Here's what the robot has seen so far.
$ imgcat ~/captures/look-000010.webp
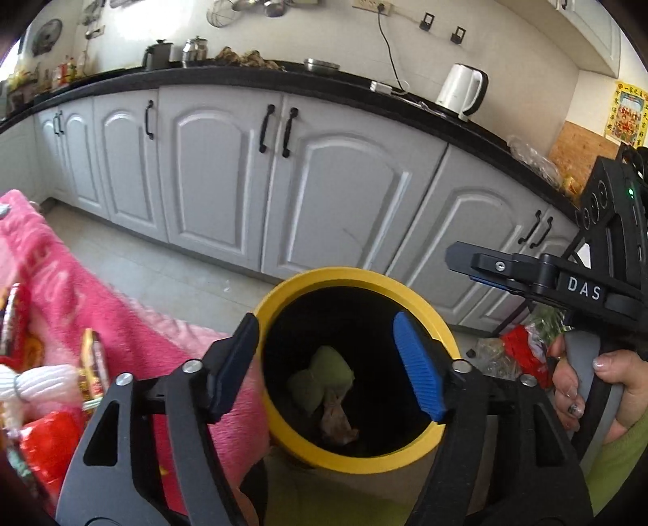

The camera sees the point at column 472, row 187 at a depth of 53.7cm.
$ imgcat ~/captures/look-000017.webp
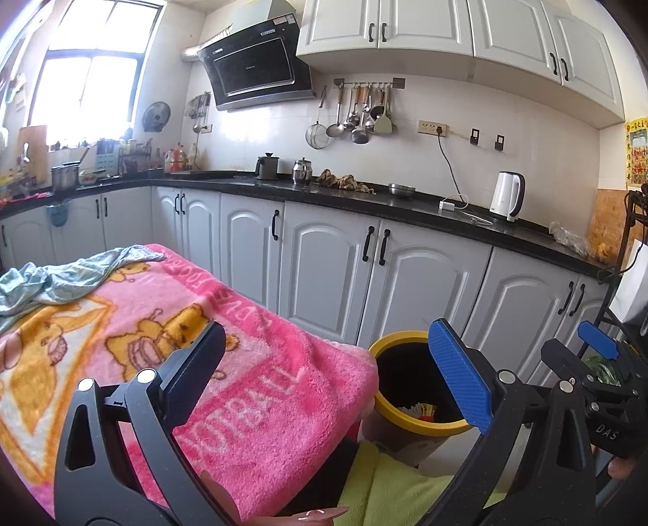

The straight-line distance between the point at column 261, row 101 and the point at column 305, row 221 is 115.7cm.
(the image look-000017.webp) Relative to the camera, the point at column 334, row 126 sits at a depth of 133.5cm.
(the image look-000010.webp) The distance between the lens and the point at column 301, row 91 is 46.0cm.
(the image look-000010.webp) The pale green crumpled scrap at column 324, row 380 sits 41.4cm from the camera.
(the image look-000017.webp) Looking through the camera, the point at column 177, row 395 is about 6.3cm away.
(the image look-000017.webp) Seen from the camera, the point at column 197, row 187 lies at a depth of 118.7cm.
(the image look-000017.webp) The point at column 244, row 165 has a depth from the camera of 171.6cm.
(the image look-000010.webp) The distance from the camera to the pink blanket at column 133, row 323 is 16.6cm.
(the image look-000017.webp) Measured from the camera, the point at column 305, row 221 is 95.7cm away.
